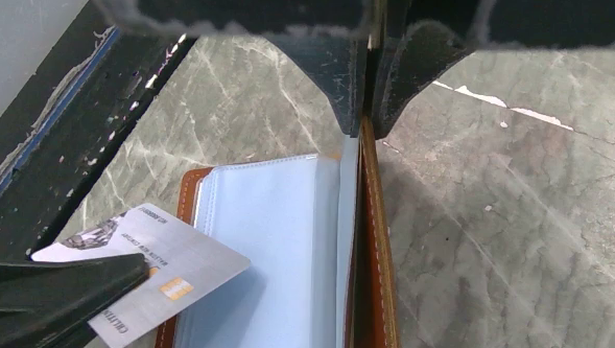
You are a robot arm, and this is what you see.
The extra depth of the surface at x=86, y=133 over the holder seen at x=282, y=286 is 0.123 metres.
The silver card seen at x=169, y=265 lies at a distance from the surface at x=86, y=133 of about 0.163 metres.
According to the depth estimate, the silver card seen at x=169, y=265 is 0.174 metres from the camera.
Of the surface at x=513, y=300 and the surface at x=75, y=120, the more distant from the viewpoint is the surface at x=75, y=120.
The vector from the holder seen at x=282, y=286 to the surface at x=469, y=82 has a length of 0.118 metres.
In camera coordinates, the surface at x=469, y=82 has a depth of 0.194 metres.
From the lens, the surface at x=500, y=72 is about 0.189 metres away.
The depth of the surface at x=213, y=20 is 0.033 metres.
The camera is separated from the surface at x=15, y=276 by 0.164 metres.
